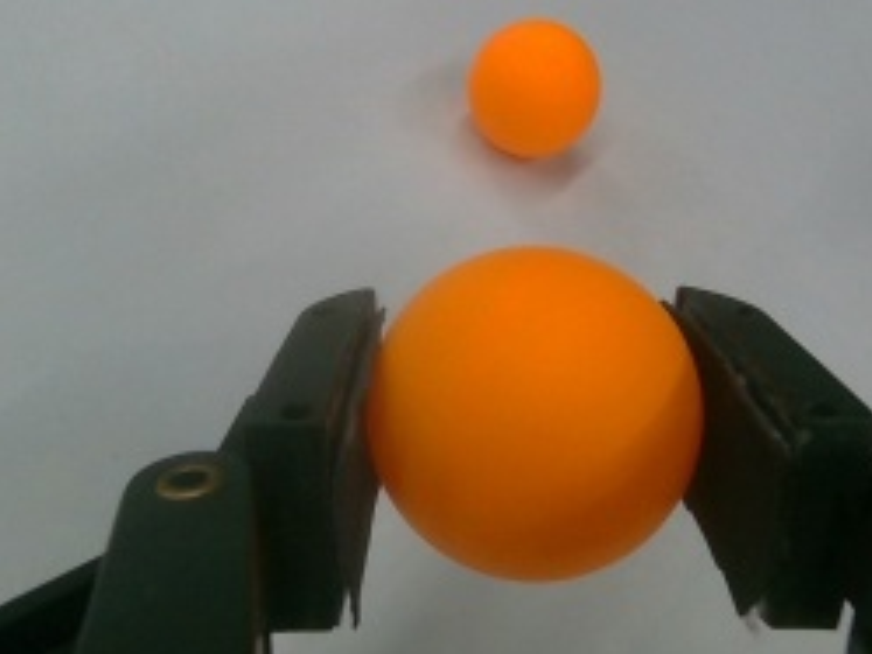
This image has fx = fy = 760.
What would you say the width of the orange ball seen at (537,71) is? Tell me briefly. I'd say 3.7 centimeters.
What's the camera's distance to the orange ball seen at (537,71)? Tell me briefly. It's roughly 21.3 centimeters from the lens.
